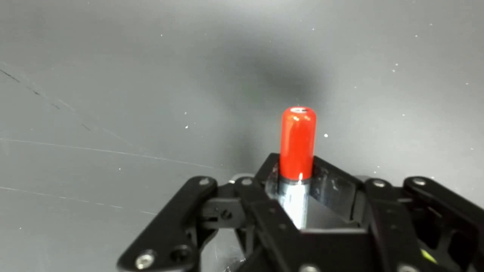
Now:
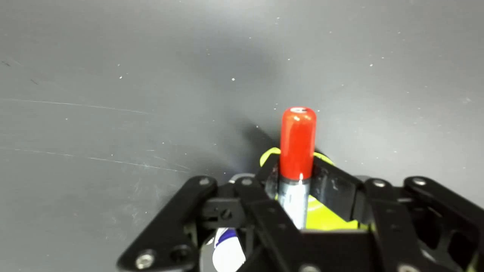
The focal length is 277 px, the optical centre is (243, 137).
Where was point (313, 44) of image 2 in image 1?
[441, 100]
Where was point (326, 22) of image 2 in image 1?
[464, 73]
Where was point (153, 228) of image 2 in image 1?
on the gripper
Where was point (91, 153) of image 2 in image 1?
[145, 208]
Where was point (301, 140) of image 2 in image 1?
moved
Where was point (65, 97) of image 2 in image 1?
[121, 147]
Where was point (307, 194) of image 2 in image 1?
moved
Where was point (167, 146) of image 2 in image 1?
hidden
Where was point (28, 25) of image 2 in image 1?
[85, 66]
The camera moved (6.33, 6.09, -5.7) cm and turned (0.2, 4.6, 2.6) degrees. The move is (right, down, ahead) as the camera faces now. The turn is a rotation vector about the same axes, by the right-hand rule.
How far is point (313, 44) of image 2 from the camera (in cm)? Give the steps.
Match in image 1: (441, 100)
Lens distortion: small
Corrected for the turn = (441, 100) rotated by (-0.2, -4.6, -2.6) degrees = (407, 95)
Shift in x = 407 - 313 = 94 px
Pixels from centre = 407 - 243 = 164 px
Depth = (focal length · move right - pixels from centre · move ahead) / shift = (277 · 6.33 - 164 · (-5.7)) / 94 = (1753.41 - (-934.8)) / 94 = 2688.21 / 94 = 28.6 cm
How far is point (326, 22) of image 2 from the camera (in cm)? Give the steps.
Match in image 1: (464, 73)
Lens distortion: small
Corrected for the turn = (464, 73) rotated by (-0.2, -4.6, -2.6) degrees = (427, 69)
Shift in x = 427 - 326 = 101 px
Pixels from centre = 427 - 243 = 184 px
Depth = (focal length · move right - pixels from centre · move ahead) / shift = (277 · 6.33 - 184 · (-5.7)) / 101 = (1753.41 - (-1048.8)) / 101 = 2802.21 / 101 = 27.7 cm
